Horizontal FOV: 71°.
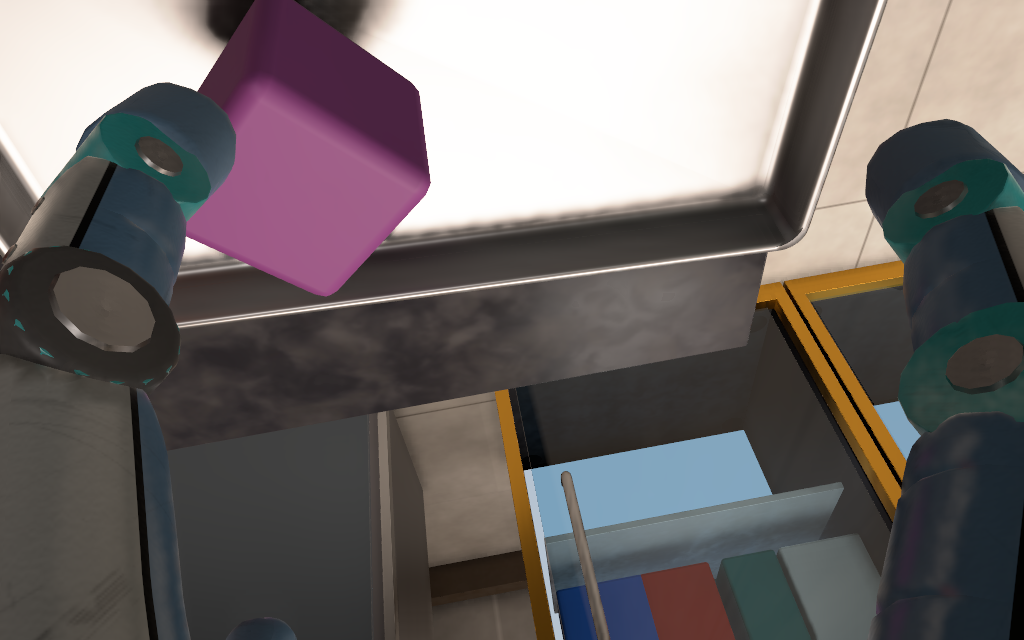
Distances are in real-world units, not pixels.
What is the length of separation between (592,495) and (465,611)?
1.00 metres

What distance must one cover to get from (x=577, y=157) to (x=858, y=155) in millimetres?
1531

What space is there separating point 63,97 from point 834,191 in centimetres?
176.7

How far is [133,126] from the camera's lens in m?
0.08

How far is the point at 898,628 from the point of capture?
4.9 centimetres

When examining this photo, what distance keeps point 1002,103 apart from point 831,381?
0.74m

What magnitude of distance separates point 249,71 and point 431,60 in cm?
14.4

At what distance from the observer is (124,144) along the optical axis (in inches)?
3.13

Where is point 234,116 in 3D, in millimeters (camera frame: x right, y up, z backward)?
(-95, 70, -249)

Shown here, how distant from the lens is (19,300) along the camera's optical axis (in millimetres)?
56

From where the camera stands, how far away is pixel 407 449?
2311 mm

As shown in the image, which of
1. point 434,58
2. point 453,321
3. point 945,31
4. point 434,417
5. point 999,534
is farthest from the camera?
point 434,417

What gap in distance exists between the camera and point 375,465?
6.294 feet

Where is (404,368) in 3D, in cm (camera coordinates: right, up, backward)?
(-8.3, -3.7, -55.9)

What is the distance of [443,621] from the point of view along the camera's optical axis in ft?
9.54

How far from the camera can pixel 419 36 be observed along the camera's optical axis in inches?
14.25

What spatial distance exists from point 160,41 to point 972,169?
362mm

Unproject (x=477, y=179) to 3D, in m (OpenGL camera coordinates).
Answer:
(-0.021, 0.084, -0.431)

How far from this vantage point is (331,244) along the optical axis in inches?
11.59

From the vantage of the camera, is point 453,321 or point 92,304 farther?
point 453,321

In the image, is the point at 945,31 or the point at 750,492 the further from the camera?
the point at 750,492

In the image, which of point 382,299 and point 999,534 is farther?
point 382,299

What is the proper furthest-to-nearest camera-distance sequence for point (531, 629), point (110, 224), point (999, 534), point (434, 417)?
1. point (531, 629)
2. point (434, 417)
3. point (110, 224)
4. point (999, 534)
